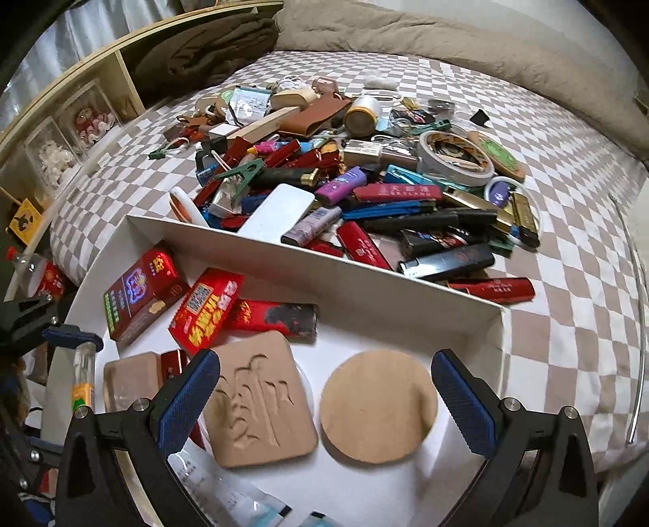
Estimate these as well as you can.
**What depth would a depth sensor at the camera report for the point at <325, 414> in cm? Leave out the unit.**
12.4

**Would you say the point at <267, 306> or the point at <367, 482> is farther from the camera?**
point at <267, 306>

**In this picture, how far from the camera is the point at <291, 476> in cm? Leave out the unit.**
11.9

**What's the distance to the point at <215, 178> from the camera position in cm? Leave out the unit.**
21.4

